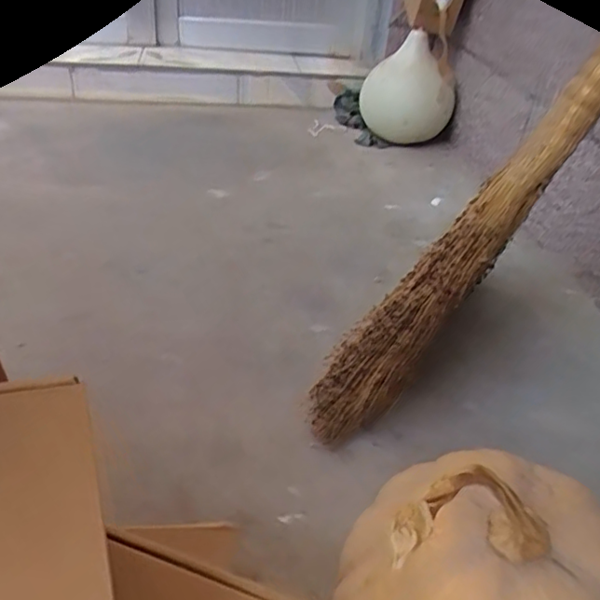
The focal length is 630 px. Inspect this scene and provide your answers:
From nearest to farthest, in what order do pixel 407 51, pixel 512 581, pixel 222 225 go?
pixel 512 581
pixel 222 225
pixel 407 51

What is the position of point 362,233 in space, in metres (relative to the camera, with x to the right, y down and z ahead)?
(0.112, -0.119, 1.130)

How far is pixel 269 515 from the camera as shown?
1.982 feet

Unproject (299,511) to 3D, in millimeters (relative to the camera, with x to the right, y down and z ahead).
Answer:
(0, 202, 601)

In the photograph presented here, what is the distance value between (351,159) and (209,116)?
1.349 feet

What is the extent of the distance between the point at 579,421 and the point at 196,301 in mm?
532

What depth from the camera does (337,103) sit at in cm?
160.6

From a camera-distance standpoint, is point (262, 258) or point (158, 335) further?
point (262, 258)

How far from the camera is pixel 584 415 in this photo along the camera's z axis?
709 millimetres

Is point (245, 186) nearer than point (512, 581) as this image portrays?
No

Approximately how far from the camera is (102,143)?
1392 millimetres

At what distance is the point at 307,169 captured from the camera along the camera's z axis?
1360 millimetres

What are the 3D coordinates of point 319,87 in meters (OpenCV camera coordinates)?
(0.049, -0.545, 1.620)

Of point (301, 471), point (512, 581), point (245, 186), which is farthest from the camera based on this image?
point (245, 186)

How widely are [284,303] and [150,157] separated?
23.32 inches

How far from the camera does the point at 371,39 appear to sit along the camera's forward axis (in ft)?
5.483

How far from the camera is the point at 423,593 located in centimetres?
34.0

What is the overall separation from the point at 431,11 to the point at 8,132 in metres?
0.982

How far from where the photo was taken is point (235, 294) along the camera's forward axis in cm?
93.7

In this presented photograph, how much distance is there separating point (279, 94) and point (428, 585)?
1.455 meters

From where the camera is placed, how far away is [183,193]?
3.920 feet

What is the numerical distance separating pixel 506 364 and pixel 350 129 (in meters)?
0.859

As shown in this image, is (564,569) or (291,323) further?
(291,323)
